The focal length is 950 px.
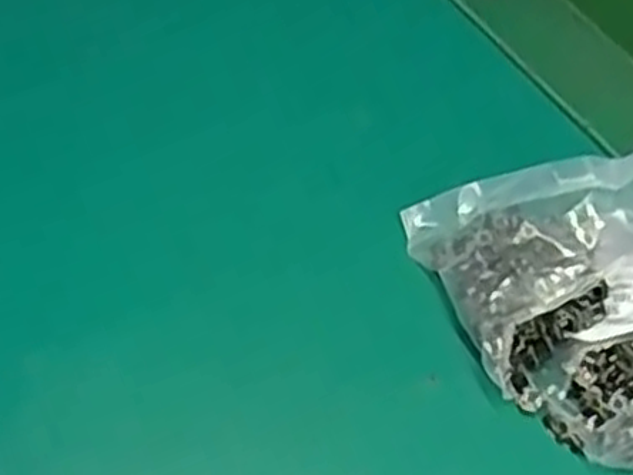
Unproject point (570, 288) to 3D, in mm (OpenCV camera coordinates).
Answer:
(93, 18, 354)

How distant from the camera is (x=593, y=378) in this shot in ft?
1.175

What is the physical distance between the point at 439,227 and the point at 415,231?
11 millimetres

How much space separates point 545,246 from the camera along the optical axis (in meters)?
0.372

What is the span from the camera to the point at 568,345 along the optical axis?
364 millimetres

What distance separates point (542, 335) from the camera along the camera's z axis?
366 mm

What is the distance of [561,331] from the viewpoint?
367 millimetres

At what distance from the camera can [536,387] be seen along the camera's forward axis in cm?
36.3

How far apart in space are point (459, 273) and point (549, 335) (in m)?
0.041

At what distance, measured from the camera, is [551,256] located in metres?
0.367

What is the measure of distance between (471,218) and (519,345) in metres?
0.059

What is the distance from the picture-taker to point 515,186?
0.387 metres

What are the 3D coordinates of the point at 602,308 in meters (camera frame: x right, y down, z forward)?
(0.108, 0.027, 0.368)

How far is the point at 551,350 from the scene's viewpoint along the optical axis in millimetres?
365

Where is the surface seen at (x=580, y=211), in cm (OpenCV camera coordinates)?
(10.0, -1.0, 36.8)
